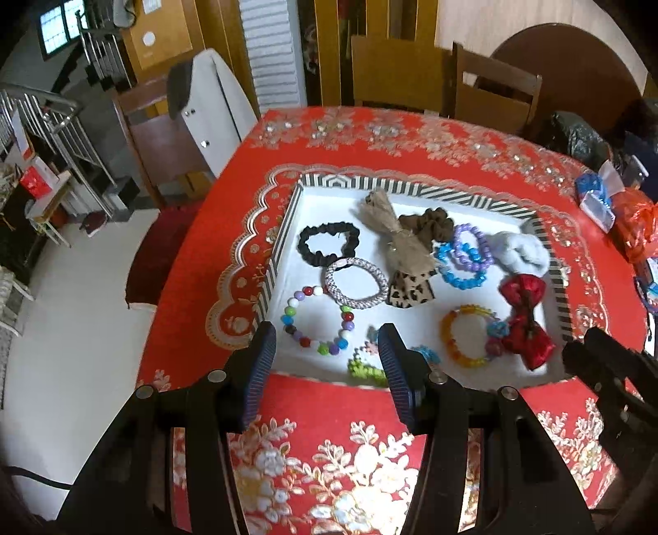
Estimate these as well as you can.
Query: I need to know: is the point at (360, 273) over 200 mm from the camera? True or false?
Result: true
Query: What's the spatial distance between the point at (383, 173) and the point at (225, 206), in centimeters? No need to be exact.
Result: ~23 cm
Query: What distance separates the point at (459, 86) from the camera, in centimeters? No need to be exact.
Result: 59 cm.
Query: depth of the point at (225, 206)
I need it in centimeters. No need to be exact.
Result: Maybe 33 cm.
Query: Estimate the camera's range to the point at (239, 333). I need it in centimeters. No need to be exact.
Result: Somewhere near 24 cm.
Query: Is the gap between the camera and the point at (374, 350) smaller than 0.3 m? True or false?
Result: true
